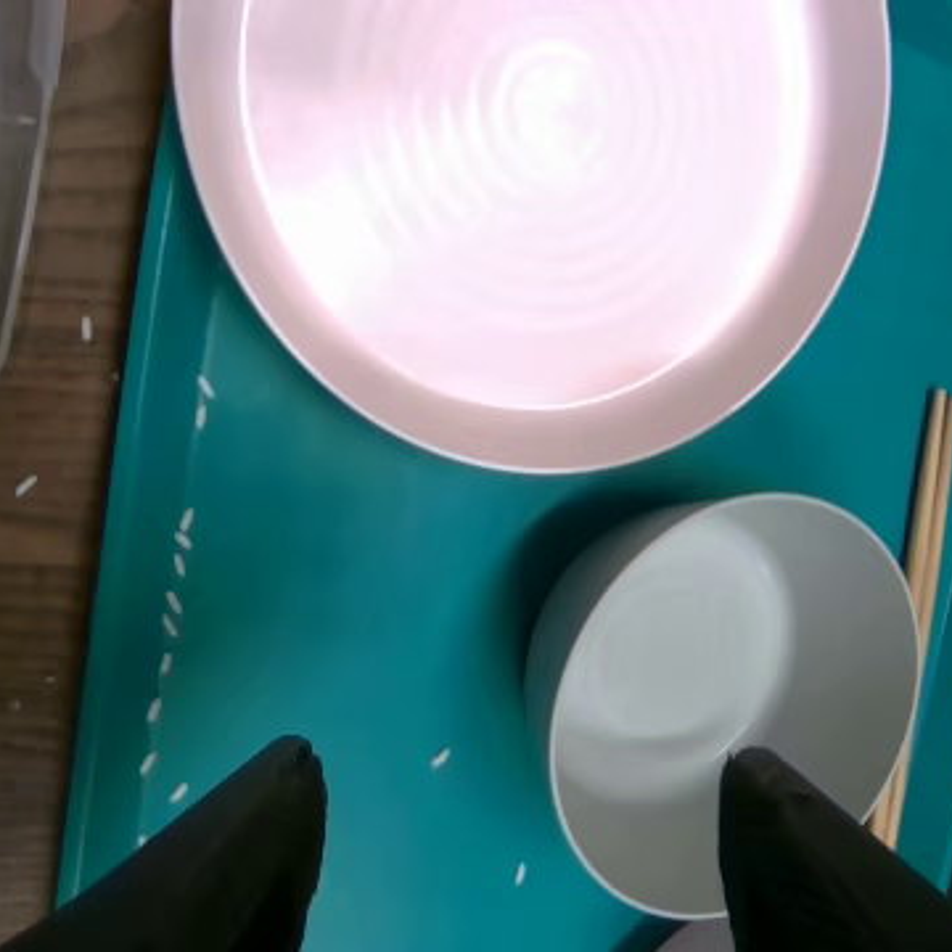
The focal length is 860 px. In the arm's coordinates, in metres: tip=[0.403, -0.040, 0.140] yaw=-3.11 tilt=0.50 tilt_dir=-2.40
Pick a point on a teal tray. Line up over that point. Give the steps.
Teal tray: pixel (379, 554)
Going straight down, the gripper lands at: (314, 534)
Error right in the picture: about 0.018 m
Error up in the picture: about -0.007 m
Picture right, in the arm's axes = (cos(yaw), sin(yaw)) = (cos(-3.11), sin(-3.11)) = (-1.000, -0.032)
Picture up, in the arm's axes = (-sin(yaw), cos(yaw)) = (0.032, -1.000)
Move = error right * picture right + error up * picture up = 0.018 * (-1.000, -0.032) + (-0.007) * (0.032, -1.000) = (-0.018, 0.006) m
New position = tip + move = (0.403, -0.040) + (-0.018, 0.006) = (0.385, -0.034) m
Length of the move = sqrt((-0.018)^2 + 0.006^2) = 0.019 m
Lined up before moving (within 0.02 m)? 0.019 < 0.02, so yes
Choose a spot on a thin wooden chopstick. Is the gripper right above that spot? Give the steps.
Thin wooden chopstick: pixel (932, 503)
Going straight down, the gripper lands at: (314, 534)
Error right in the picture: about 0.214 m
Error up in the picture: about -0.003 m
Picture right, in the arm's axes = (cos(yaw), sin(yaw)) = (cos(-3.11), sin(-3.11)) = (-1.000, -0.032)
Picture up, in the arm's axes = (-sin(yaw), cos(yaw)) = (0.032, -1.000)
Move = error right * picture right + error up * picture up = 0.214 * (-1.000, -0.032) + (-0.003) * (0.032, -1.000) = (-0.214, -0.004) m
New position = tip + move = (0.403, -0.040) + (-0.214, -0.004) = (0.189, -0.044) m
Length of the move = sqrt((-0.214)^2 + (-0.004)^2) = 0.214 m
Lined up (within 0.02 m)? 0.214 >= 0.02, so no
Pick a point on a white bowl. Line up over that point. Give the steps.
White bowl: pixel (725, 630)
Going straight down, the gripper lands at: (314, 534)
Error right in the picture: about 0.128 m
Error up in the picture: about -0.039 m
Picture right, in the arm's axes = (cos(yaw), sin(yaw)) = (cos(-3.11), sin(-3.11)) = (-1.000, -0.032)
Picture up, in the arm's axes = (-sin(yaw), cos(yaw)) = (0.032, -1.000)
Move = error right * picture right + error up * picture up = 0.128 * (-1.000, -0.032) + (-0.039) * (0.032, -1.000) = (-0.129, 0.035) m
New position = tip + move = (0.403, -0.040) + (-0.129, 0.035) = (0.274, -0.005) m
Length of the move = sqrt((-0.129)^2 + 0.035^2) = 0.134 m
Lined up before moving (within 0.02 m)? 0.134 >= 0.02, so no
